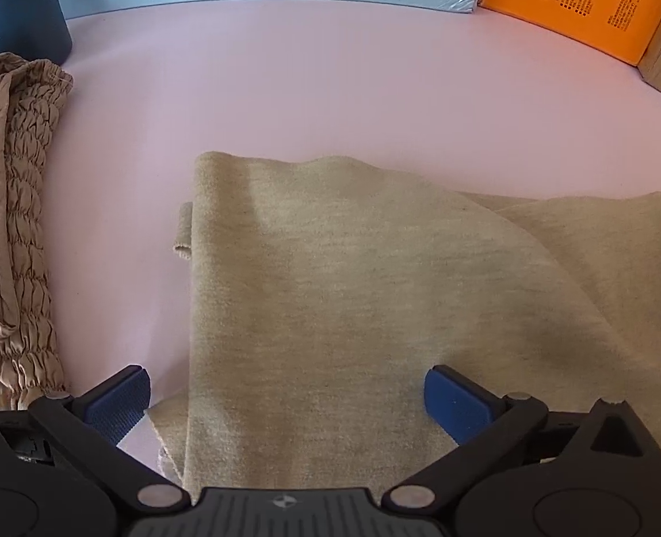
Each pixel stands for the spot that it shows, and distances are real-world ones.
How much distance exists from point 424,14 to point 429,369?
0.311 m

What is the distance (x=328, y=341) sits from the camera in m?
0.156

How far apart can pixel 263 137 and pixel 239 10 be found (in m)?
0.156

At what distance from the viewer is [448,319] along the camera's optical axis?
161 millimetres

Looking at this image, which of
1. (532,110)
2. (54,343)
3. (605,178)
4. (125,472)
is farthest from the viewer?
(532,110)

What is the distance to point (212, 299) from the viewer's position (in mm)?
144

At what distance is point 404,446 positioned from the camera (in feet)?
0.474

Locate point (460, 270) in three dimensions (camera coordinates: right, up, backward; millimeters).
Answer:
(50, -1, -162)

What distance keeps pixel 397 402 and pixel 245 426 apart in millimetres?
56

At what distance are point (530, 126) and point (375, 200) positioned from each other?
0.519 ft

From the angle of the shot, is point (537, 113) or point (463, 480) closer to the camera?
point (463, 480)

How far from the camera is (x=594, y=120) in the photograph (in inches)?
10.84

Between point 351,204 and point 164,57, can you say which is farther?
point 164,57

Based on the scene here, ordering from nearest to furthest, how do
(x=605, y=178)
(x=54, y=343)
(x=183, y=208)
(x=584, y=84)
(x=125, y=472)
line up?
(x=125, y=472) → (x=54, y=343) → (x=183, y=208) → (x=605, y=178) → (x=584, y=84)

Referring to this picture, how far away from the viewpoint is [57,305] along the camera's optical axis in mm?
160

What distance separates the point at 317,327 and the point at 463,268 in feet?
0.198

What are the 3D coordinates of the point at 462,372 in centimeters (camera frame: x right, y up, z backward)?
(5.1, -3.9, -15.5)

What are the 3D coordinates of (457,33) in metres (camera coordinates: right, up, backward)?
(0.109, 0.192, -0.308)

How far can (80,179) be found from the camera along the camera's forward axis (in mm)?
196

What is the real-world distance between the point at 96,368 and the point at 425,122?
21.5 cm

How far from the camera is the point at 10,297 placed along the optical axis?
131 mm

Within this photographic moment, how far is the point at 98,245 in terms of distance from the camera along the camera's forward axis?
178 mm
